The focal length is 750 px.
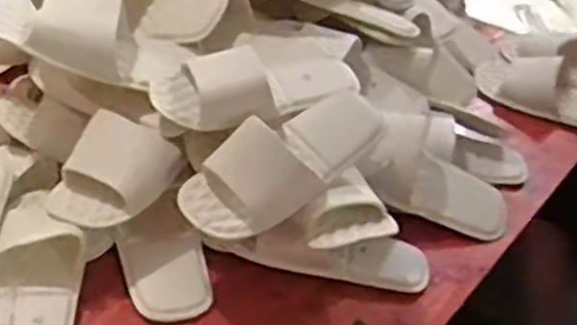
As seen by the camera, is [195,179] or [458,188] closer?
[195,179]

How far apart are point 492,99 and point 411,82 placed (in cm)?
19.4

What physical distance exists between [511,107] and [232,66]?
1.660 feet

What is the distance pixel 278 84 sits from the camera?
0.83 m

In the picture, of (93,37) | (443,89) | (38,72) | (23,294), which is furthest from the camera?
(443,89)

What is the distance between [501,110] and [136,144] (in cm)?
58.0

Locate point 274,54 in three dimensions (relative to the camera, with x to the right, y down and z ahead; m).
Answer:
(-0.016, -0.121, 0.851)

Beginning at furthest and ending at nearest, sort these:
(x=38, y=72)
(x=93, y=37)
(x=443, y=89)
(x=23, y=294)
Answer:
(x=443, y=89)
(x=38, y=72)
(x=93, y=37)
(x=23, y=294)

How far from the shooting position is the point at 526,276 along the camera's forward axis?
1.19 metres

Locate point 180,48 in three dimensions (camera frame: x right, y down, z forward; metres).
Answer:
(-0.124, -0.131, 0.859)

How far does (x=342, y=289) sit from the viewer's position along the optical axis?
799 mm

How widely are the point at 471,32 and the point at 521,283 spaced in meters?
0.40

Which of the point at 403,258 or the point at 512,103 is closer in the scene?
the point at 403,258

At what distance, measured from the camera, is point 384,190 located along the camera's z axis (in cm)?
85.6

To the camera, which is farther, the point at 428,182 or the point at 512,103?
the point at 512,103

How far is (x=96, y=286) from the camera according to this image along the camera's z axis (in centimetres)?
75.5

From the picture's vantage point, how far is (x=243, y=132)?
0.73 m

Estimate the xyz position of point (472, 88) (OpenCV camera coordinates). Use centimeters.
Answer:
(26.5, -10.8, 111.7)

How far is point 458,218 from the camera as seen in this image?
0.89 metres

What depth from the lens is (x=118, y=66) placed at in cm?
78.1

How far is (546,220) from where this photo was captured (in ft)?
3.66

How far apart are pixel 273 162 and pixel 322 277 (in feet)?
0.51

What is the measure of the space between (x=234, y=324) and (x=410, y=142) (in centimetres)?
30.5
